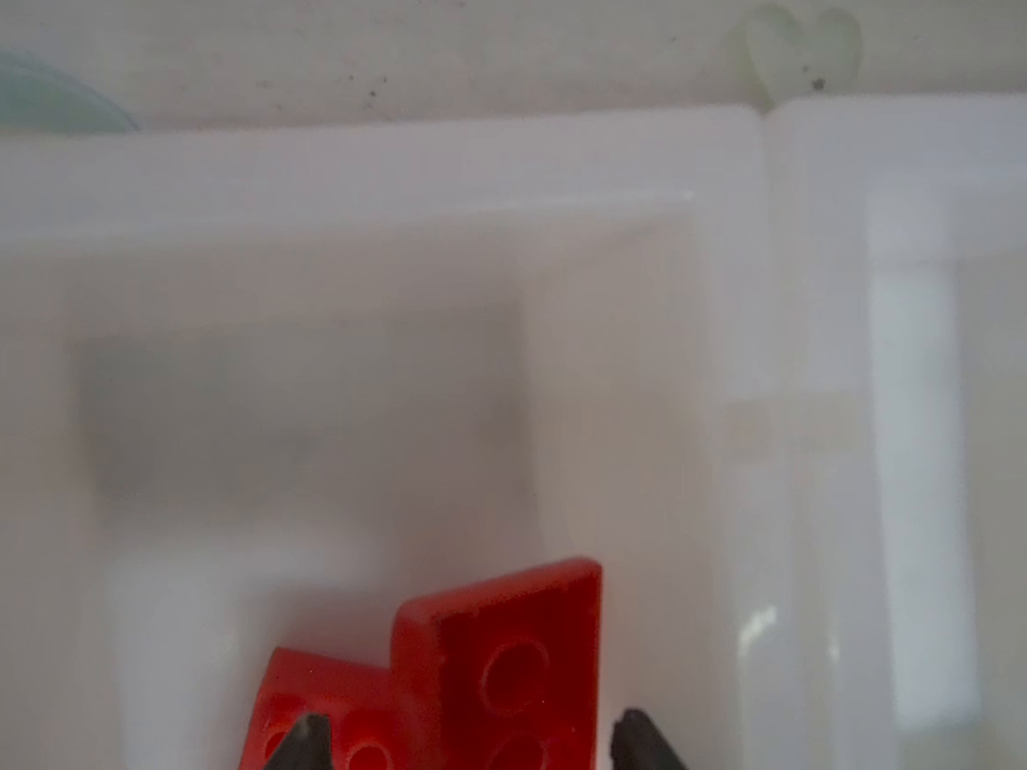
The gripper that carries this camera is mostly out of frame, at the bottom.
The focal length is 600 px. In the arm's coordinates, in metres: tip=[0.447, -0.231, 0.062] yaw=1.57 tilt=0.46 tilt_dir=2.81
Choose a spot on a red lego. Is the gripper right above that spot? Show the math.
Red lego: at (492, 649)
Where the gripper would land: (477, 751)
Offset right in the picture ≈ 0.001 m
Offset up in the picture ≈ 0.019 m
Picture right, in the arm's axes = (cos(yaw), sin(yaw)) = (cos(1.57), sin(1.57)) = (0.001, 1.000)
Picture up, in the arm's axes = (-sin(yaw), cos(yaw)) = (-1.000, 0.001)
Move = offset right × picture right + offset up × picture up = 0.001 × (0.001, 1.000) + 0.019 × (-1.000, 0.001) = (-0.019, 0.001) m
New position = tip + move = (0.447, -0.231) + (-0.019, 0.001) = (0.428, -0.230) m
Distance to move = √((-0.019)² + 0.001²) = 0.019 m
Lined up (within 0.02 m)? 0.019 < 0.02, so yes
